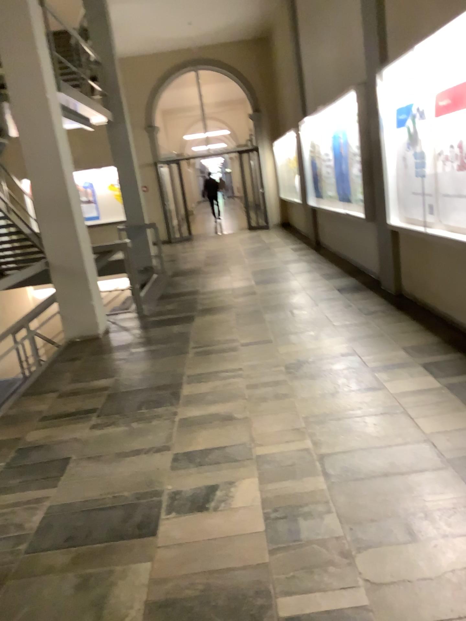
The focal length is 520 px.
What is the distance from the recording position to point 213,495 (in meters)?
2.39

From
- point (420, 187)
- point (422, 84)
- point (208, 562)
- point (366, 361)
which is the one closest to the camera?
point (208, 562)

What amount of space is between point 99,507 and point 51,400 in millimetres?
1620

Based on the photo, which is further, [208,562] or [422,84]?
[422,84]

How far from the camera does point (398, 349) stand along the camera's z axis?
3.89m

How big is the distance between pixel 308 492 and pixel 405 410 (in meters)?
0.93

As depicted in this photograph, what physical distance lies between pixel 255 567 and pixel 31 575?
89cm

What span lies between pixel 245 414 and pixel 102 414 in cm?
100

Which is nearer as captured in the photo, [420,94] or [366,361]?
[366,361]

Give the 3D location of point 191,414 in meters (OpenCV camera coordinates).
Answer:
(-0.27, 0.68, 3.29)

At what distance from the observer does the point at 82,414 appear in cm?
352

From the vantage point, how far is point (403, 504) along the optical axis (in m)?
2.14

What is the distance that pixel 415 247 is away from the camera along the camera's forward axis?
4.65 meters

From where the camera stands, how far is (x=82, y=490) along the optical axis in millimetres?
2600

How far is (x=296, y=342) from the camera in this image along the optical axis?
437 centimetres

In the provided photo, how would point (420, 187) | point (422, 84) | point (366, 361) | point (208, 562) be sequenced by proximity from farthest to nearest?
point (420, 187), point (422, 84), point (366, 361), point (208, 562)

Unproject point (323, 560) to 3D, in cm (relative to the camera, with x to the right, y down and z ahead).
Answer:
(33, 93, 190)

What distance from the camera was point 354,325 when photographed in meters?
4.61

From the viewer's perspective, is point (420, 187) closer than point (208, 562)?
No

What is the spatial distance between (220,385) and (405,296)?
88.6 inches

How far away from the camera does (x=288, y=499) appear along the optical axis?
7.46ft

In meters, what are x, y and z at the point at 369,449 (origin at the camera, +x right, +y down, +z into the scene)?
(0.68, 0.70, 2.59)

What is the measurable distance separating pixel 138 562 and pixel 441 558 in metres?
1.14
